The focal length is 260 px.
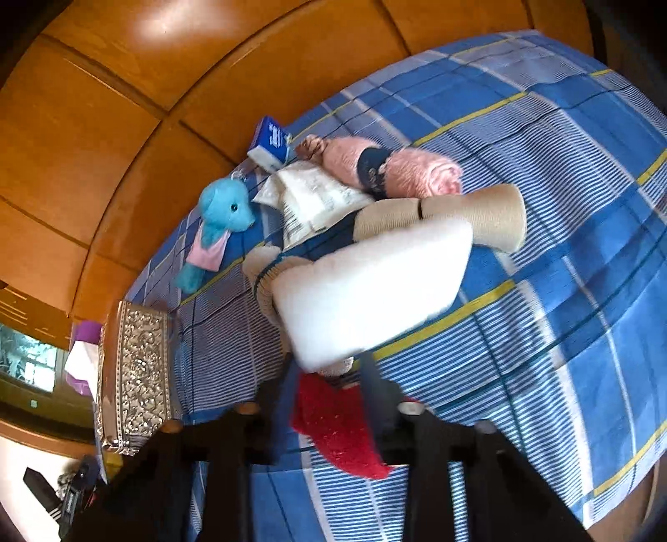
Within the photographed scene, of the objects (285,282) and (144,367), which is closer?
(285,282)

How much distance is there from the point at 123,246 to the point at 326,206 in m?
0.549

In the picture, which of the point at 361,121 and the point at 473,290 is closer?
the point at 473,290

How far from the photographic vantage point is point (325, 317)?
0.106 meters

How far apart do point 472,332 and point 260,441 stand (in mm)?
126

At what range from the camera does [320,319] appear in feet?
0.350

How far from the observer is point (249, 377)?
8.30 inches

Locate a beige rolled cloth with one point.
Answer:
(471, 217)

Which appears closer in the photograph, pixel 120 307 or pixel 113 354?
pixel 113 354

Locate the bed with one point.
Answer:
(563, 209)

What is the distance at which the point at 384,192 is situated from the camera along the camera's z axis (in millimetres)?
184

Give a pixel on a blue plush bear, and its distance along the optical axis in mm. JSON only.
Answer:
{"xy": [219, 225], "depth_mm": 272}

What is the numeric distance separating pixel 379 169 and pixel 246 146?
1.102ft

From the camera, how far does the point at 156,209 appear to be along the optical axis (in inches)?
16.74

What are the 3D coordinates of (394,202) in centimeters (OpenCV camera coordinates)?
(4.2, -5.5, 15.0)

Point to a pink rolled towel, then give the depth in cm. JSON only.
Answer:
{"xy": [396, 167], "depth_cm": 15.9}

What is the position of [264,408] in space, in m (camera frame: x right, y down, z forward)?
(-0.022, 0.040, 0.080)

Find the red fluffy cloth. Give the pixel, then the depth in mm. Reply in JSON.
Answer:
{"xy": [340, 430], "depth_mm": 125}

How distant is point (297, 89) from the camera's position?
1.061 ft

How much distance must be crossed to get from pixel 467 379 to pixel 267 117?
0.365 meters

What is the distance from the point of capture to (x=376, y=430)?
0.073 meters

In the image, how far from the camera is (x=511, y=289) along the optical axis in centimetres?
12.7
